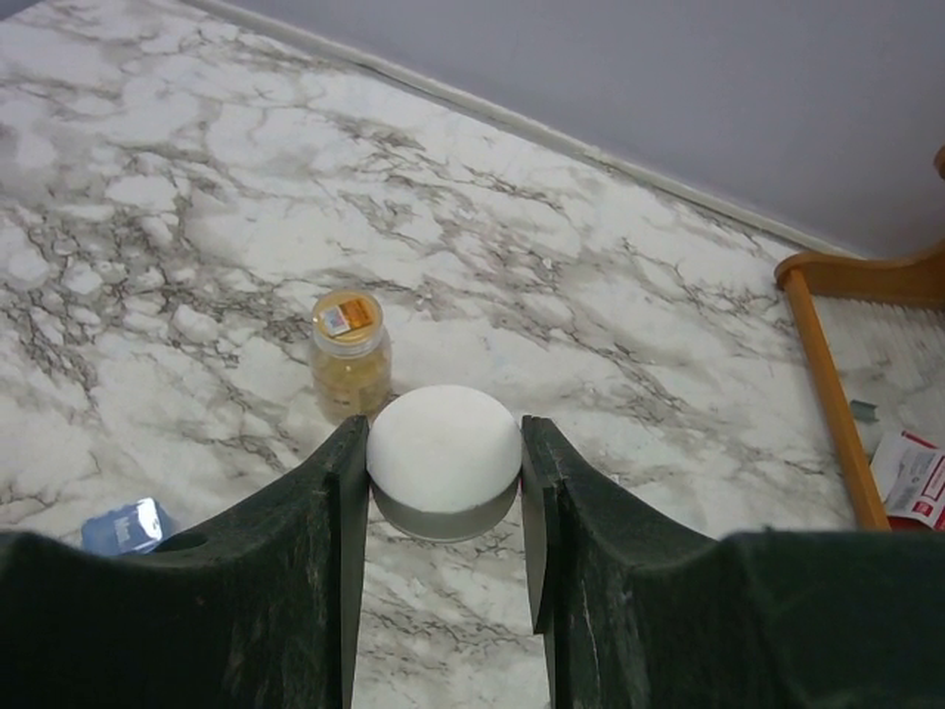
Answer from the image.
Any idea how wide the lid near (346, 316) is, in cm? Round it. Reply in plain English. The lid near (346, 316): about 4 cm.
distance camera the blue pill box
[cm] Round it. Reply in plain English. The blue pill box sits about 32 cm away.
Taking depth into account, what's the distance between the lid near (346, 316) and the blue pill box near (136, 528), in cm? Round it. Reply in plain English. About 16 cm apart.
